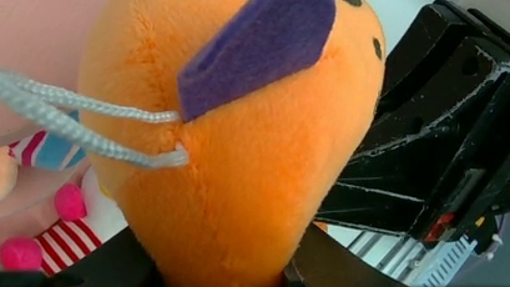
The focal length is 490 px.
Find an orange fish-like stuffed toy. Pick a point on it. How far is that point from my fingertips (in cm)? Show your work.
Where the fingertips would meet: at (225, 189), depth: about 14.9 cm
Orange fish-like stuffed toy: at (236, 44), depth: about 7.5 cm
Ahead = object depth - fingertip depth = 7.5 - 14.9 = -7.4 cm
Right of the fingertips: about 0.1 cm
Down from the fingertips: about -3.2 cm
Straight-line distance = sqrt(ahead^2 + right^2 + down^2) = sqrt((-7.4)^2 + 0.1^2 + (-3.2)^2) = 8.1 cm
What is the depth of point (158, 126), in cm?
8.1
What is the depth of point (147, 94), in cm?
8.3
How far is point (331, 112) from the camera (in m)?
0.087
